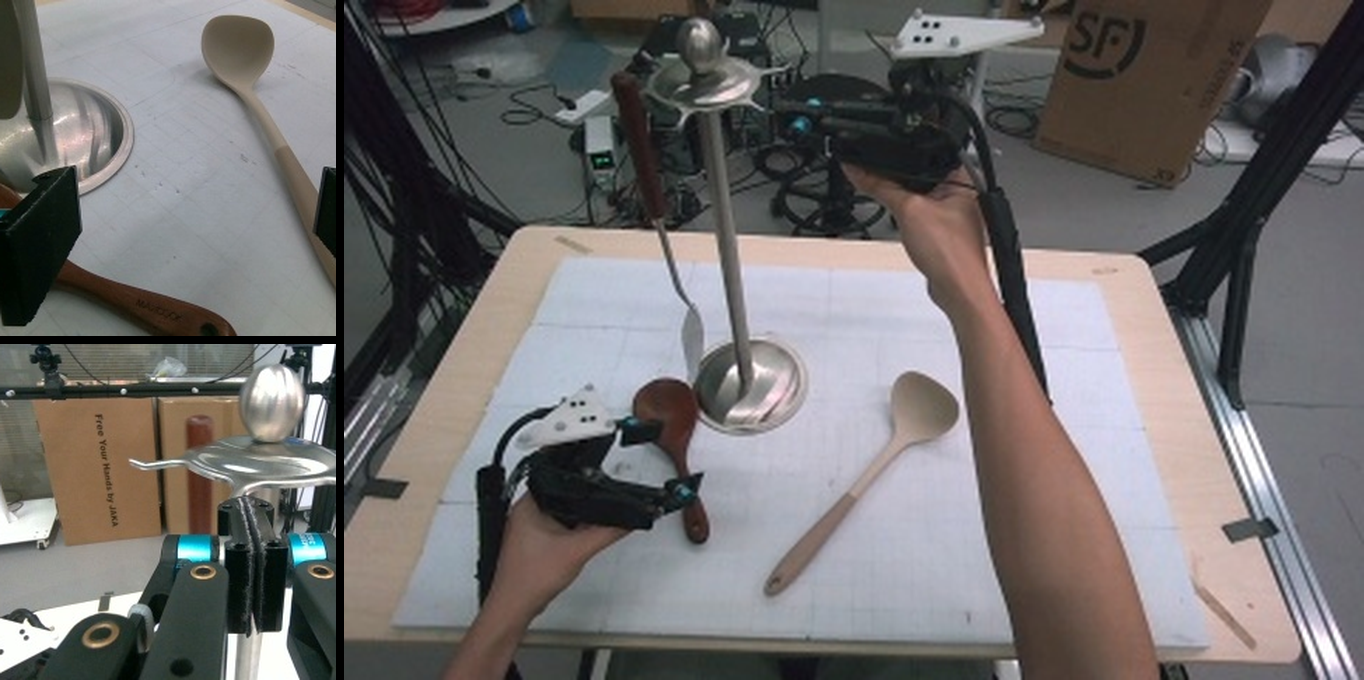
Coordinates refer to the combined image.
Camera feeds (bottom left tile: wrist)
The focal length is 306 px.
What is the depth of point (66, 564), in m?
1.780
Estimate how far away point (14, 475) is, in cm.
243.0
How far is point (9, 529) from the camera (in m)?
1.988
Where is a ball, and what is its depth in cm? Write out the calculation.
Location: (273, 392)
Opposite edges: (273, 365), (273, 441)
Apparent size = 441 - 365 = 76 px
Physical size ≈ 3.4 cm
Distance from the camera = focal length × physical size / apparent size = 306 × 3.4 / 76 = 13.7 cm
